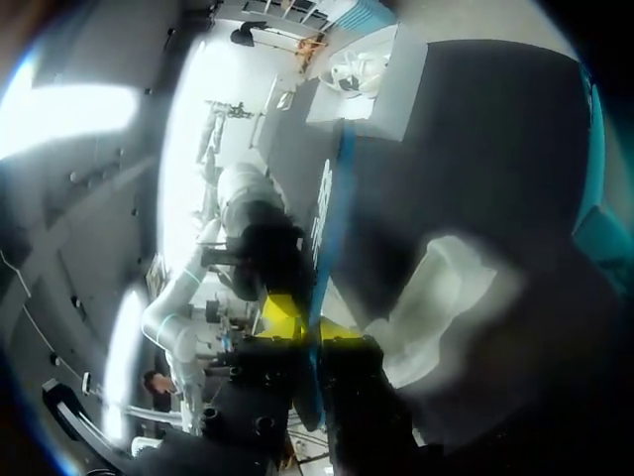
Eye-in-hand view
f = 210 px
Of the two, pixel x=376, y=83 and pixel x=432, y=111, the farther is pixel x=376, y=83.
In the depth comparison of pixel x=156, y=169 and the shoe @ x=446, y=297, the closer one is the shoe @ x=446, y=297.
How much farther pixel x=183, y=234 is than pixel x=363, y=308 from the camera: 3.82 metres.
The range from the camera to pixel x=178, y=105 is 2.90 metres.
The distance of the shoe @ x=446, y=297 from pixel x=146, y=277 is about 4.74 metres.
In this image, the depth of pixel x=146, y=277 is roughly 3.28 metres.
